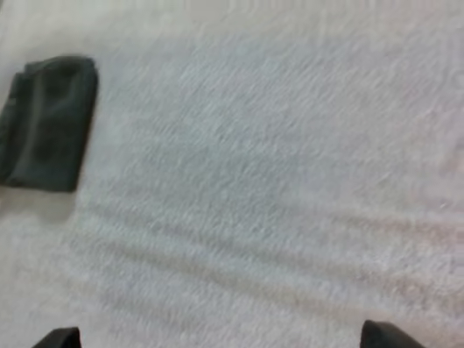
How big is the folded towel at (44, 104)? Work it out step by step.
Real span ≈ 15.2 cm
Edges: (26, 187), (56, 56)
Apparent span = √((56 - 26)² + (187 - 56)²) = 134 px
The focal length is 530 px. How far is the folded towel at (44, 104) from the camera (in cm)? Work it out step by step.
Depth = focal length · real span / apparent span = 530 · 15.2 / 134 = 60.1 cm
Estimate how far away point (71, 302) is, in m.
0.538
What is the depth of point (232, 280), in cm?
44.4
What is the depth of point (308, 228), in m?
0.417
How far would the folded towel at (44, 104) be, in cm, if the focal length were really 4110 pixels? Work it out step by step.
Depth = focal length · real span / apparent span = 4110 · 15.2 / 134 = 466.2 cm
